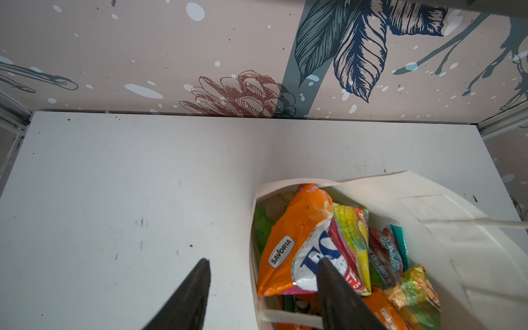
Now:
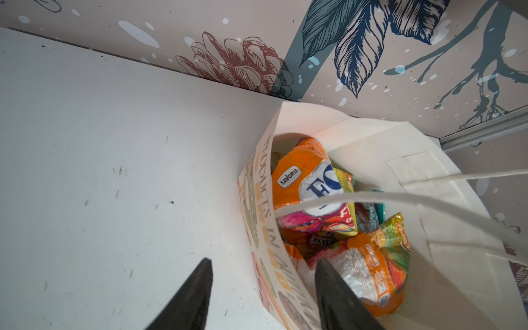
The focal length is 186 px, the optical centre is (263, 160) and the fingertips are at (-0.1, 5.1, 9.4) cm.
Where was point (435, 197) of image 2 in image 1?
[462, 240]
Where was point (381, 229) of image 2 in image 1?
[399, 286]
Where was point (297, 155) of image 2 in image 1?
[289, 220]
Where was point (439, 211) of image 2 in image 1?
[471, 256]
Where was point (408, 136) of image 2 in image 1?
[414, 181]
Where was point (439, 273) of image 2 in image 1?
[484, 328]
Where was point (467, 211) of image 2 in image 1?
[506, 259]
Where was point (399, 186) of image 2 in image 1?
[419, 223]
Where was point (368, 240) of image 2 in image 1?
[384, 301]
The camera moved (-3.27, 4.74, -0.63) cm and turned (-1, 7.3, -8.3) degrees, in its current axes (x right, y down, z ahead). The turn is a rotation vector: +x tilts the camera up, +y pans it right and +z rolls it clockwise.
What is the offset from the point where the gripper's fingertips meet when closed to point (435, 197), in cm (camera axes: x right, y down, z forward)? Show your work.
Match in image 1: (462, 240)
Lens distortion: small
Corrected for the turn = (462, 240) rotated by (1, -7.3, 8.3) degrees = (405, 251)
Parallax in y = 251 - 197 = 54 px
Pixels from centre = 251 - 160 = 91 px
Depth = (focal length * move down - pixels from centre * move ahead) / parallax = (186 * 4.74 - 91 * (-0.63)) / 54 = (881.64 - (-57.33)) / 54 = 938.97 / 54 = 17.4 cm
Right of the camera ~ 16.1 cm
Down from the camera ~ 3.2 cm
Offset = (right, down, depth) - fingertips = (16.1, 3.2, 17.4) - (-0.1, 5.1, 9.4) = (16.2, -1.9, 8.0) cm
Between the fingers? no
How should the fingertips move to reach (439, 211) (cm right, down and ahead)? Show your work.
Match in image 1: (471, 256)
Lens distortion: small
Corrected for the turn = (471, 256) rotated by (1, -7.3, 8.3) degrees = (410, 265)
Parallax in y = 265 - 211 = 54 px
Pixels from centre = 265 - 160 = 105 px
Depth = (focal length * move down - pixels from centre * move ahead) / parallax = (186 * 4.74 - 105 * (-0.63)) / 54 = (881.64 - (-66.15)) / 54 = 947.79 / 54 = 17.6 cm
Right of the camera ~ 16.7 cm
Down from the camera ~ 4.5 cm
Offset = (right, down, depth) - fingertips = (16.7, 4.5, 17.6) - (-0.1, 5.1, 9.4) = (16.8, -0.6, 8.2) cm
Between the fingers? no
